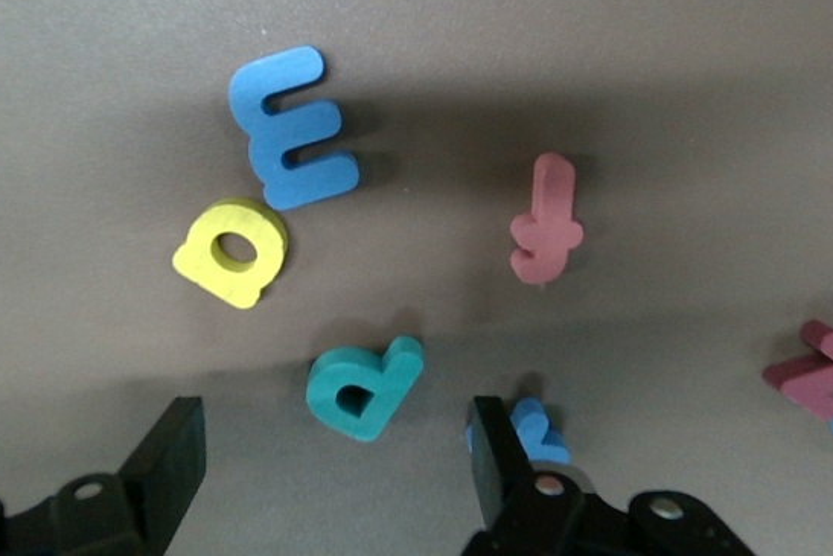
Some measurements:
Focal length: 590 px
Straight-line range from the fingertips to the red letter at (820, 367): 5.5in.
